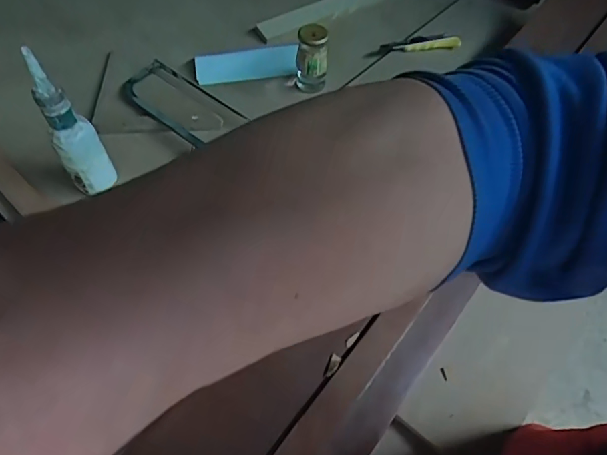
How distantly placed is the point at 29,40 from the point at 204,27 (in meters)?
0.38

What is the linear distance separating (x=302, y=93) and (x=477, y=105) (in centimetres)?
81.1

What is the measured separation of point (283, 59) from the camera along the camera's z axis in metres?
0.97

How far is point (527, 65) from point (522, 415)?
1.812ft

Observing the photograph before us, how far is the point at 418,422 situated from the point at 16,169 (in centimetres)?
76.0

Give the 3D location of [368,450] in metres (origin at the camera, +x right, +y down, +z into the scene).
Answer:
(0.080, 0.273, 0.574)

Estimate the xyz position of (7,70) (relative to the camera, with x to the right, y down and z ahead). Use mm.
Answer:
(-608, -324, 968)

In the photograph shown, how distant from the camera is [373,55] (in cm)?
102.0

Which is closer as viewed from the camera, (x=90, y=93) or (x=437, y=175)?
(x=437, y=175)

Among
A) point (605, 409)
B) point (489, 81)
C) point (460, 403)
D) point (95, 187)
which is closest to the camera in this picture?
point (489, 81)

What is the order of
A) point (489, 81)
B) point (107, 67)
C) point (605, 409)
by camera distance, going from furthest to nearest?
point (605, 409), point (107, 67), point (489, 81)

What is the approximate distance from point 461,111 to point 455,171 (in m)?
0.03

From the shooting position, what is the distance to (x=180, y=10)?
1133mm

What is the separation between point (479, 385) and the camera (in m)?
0.64

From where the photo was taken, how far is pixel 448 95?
183 mm

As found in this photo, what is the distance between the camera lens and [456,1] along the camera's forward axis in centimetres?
106.1

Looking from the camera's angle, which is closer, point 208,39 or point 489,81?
point 489,81

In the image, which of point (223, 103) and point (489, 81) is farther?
point (223, 103)

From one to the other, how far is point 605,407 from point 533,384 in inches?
41.81

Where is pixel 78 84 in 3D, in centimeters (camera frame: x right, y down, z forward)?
(-44.8, -28.5, 93.7)

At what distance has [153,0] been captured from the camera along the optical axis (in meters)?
1.15

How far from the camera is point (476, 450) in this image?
23.00 inches

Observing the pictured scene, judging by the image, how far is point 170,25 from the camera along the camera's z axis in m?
1.15
